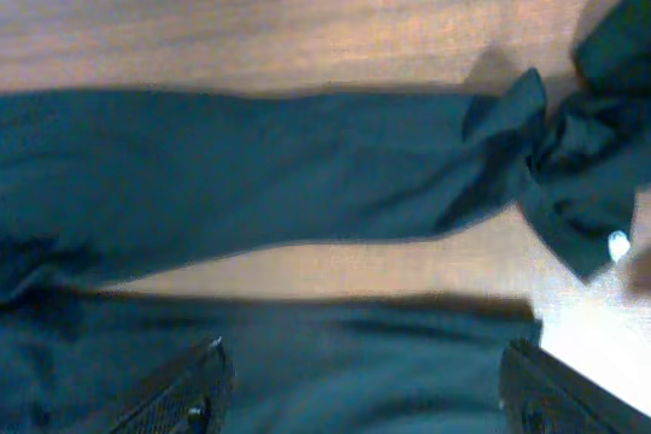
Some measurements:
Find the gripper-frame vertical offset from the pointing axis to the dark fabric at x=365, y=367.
down: 6.8 inches
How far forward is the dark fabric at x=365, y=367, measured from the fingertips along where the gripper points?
about 6.6 inches
